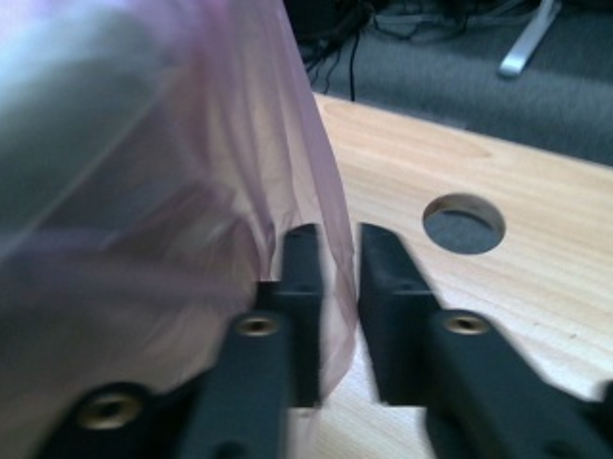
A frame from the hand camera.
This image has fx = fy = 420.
- How far apart, point to point, are the spot at (416, 115) and the spot at (456, 299)? Use metres. Just the number.
= 1.20
- Next: depth of the spot at (489, 308) minus depth of the spot at (393, 337). Use metres. Just the number.
= 0.15
- What is the depth value of the spot at (577, 56)? Use metres. Just the number.
= 1.41
- how far away is the spot at (426, 108) from the camera in this shot
Use metres. Just the number.
= 1.34
